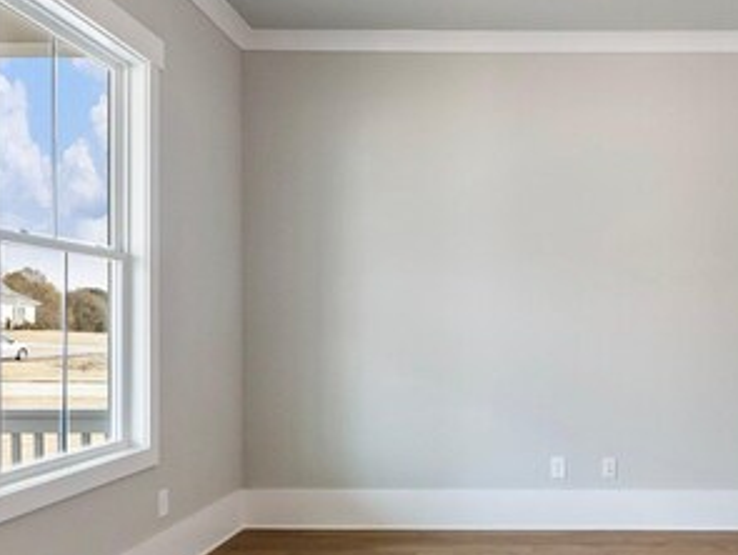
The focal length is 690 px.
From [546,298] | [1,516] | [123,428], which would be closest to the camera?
[1,516]

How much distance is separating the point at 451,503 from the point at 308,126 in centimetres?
232

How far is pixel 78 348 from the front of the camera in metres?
3.06

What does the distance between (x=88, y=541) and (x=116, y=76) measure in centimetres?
191

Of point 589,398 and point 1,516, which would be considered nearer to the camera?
point 1,516

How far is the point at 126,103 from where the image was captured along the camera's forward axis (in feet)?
11.1

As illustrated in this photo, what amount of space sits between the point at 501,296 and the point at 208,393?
1637mm

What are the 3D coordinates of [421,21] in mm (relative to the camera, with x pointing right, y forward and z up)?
(332, 3941, 1385)

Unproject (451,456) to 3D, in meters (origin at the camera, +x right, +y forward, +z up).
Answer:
(0.50, 3.93, -1.04)

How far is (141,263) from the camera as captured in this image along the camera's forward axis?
10.9ft

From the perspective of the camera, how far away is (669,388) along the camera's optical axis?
367 cm

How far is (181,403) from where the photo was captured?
3.57 metres

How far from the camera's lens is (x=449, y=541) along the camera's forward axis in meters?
3.64

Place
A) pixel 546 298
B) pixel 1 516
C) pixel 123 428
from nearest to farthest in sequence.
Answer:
pixel 1 516 → pixel 123 428 → pixel 546 298

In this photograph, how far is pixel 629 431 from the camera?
12.1 ft

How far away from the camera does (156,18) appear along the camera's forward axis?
3448mm

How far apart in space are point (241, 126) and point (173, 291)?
4.02 feet

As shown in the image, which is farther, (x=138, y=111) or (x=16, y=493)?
(x=138, y=111)

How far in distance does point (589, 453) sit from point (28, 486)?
8.66 feet

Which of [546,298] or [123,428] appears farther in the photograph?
[546,298]

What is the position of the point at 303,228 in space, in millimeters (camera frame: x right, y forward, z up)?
(-317, 4217, 264)

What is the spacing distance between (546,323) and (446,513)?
4.05 ft

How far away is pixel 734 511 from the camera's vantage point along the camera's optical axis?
138 inches
